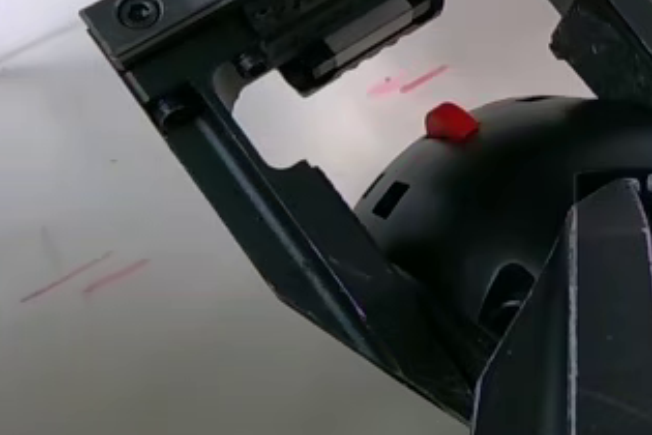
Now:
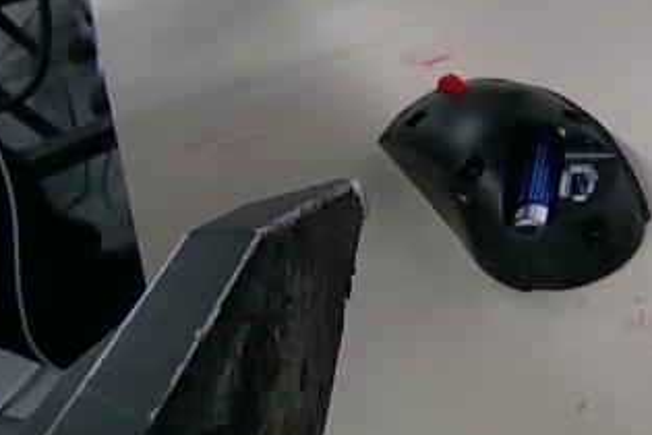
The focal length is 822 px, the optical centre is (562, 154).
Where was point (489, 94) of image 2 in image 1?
[521, 129]
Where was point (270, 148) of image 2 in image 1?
[160, 278]
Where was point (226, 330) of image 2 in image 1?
on the gripper
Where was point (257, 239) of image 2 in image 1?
on the gripper
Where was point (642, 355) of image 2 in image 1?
out of view
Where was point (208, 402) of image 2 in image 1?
on the gripper
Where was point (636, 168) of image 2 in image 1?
out of view
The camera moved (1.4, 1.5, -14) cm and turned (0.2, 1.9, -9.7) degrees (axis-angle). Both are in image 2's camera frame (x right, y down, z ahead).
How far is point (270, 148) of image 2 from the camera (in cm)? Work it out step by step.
Match in image 1: (160, 278)
Lens distortion: small
Corrected for the turn = (160, 278) rotated by (-0.2, -1.9, 9.7) degrees = (110, 210)
Shift in x = 110 - 270 = -160 px
Pixels from centre = 110 - 562 = -452 px
Depth = (focal length * move right - pixels from centre * move ahead) / shift = (822 * 1.4 - (-452) * (-14)) / (-160) = (1150.8 - 6328) / (-160) = -5177.2 / (-160) = 32.4 cm
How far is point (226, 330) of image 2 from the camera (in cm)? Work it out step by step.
Match in image 1: it moves with the camera, so can't triangulate
Estimated depth ~ 6.5 cm
